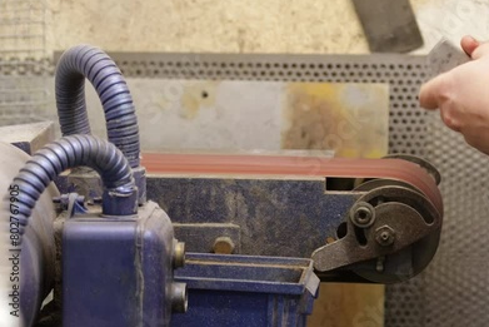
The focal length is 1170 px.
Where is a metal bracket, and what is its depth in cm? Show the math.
Location: (383, 229)
Edges: (314, 263), (429, 201)
Apparent size = √((429 - 314)² + (263 - 201)²) = 131 px
Real size ≈ 17.2 cm
Distance from the camera = focal length · real size / apparent size = 1170 · 17.2 / 131 = 153.6 cm
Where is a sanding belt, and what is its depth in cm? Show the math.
Location: (294, 168)
Edges: (141, 158), (434, 181)
Apparent size = √((434 - 141)² + (181 - 158)²) = 294 px
Real size ≈ 40.7 cm
Distance from the camera = focal length · real size / apparent size = 1170 · 40.7 / 294 = 162.0 cm
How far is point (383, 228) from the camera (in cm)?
152.9
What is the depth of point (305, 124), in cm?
196.2
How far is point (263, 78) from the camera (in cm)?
197.4
